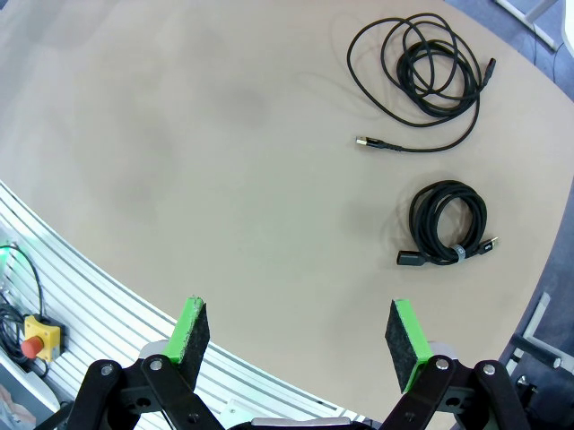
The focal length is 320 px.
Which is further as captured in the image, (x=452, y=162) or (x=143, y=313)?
(x=143, y=313)

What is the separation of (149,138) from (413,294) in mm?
393

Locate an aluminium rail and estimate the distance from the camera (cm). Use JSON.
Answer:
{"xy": [82, 270], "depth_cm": 53.5}

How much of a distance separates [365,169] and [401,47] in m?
0.19

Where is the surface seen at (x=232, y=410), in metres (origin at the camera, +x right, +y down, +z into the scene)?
(-0.102, 0.347, 0.523)

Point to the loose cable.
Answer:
[421, 73]

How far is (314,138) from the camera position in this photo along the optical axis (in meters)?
0.38

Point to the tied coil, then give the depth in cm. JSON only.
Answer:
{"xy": [448, 225], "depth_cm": 37.8}

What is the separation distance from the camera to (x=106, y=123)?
0.39m

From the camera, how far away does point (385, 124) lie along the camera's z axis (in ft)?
1.25

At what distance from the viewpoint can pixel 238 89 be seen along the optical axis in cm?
38.7

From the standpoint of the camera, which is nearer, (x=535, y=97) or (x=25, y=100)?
(x=535, y=97)

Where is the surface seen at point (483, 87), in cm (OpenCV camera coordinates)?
(27.1, -18.7, 36.5)

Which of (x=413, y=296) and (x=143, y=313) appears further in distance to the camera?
(x=143, y=313)

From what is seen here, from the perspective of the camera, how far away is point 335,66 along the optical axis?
384 millimetres

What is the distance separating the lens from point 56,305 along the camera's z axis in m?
0.54

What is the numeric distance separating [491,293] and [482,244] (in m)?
0.07

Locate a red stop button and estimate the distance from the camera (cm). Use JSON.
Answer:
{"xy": [31, 344], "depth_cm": 44.9}

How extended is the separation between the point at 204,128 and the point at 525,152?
44.9 centimetres

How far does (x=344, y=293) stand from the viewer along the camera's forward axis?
1.250 ft

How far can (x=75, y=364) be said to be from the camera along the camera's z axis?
54.3 cm
